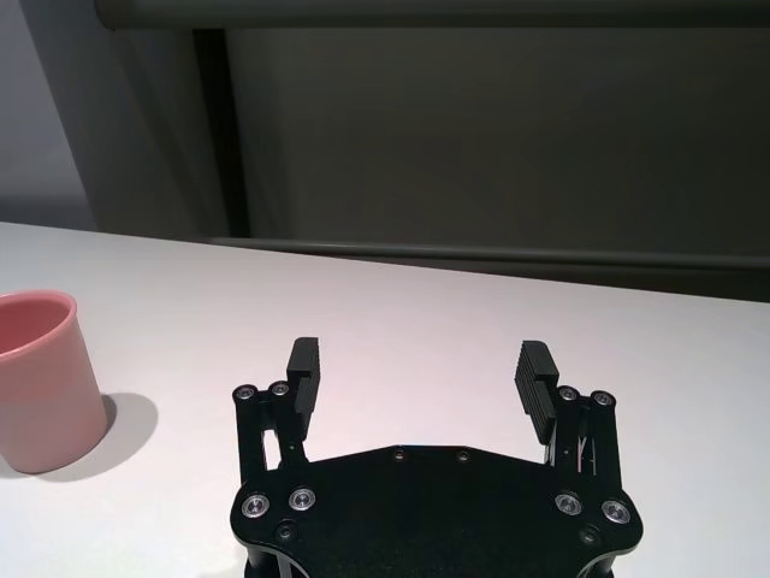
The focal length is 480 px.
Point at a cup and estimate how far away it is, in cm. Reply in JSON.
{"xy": [43, 397], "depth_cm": 23.7}
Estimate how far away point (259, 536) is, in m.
0.10
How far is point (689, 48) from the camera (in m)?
0.75
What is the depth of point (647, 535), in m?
0.23
